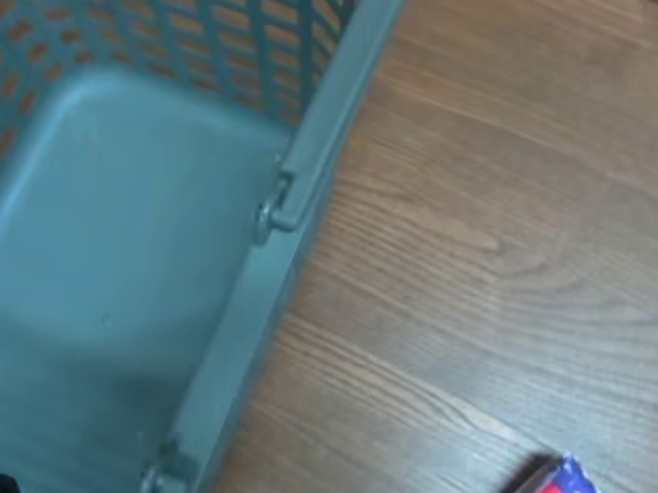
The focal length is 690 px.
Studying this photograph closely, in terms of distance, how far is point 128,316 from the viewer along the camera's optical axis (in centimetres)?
50.6

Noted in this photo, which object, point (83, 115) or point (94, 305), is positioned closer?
point (94, 305)

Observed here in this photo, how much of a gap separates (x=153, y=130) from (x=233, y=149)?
0.214 feet

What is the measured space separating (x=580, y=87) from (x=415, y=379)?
0.277m

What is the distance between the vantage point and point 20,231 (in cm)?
52.9

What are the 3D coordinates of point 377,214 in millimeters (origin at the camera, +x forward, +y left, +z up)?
(537, -39, 24)

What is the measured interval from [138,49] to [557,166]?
0.331 metres

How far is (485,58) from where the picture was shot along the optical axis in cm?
57.0

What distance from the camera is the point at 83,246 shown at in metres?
0.523

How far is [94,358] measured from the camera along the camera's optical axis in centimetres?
50.0

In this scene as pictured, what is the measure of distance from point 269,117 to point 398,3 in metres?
0.301

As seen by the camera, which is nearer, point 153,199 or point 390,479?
point 390,479

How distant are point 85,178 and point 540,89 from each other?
1.205ft

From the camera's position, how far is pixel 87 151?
0.544 meters

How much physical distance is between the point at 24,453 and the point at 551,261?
0.405 meters

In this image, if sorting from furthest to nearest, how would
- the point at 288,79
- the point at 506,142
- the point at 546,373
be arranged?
the point at 506,142
the point at 546,373
the point at 288,79

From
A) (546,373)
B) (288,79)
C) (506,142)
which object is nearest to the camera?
(288,79)

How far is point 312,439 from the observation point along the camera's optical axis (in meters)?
0.492

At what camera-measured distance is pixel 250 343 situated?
8.29 inches

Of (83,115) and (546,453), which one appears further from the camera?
(83,115)

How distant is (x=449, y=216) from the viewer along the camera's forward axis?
1.750 ft

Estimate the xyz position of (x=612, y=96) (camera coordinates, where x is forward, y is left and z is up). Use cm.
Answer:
(55.4, -23.3, 12.3)

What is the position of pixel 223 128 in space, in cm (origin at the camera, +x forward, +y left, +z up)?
(54.2, 8.1, 9.1)
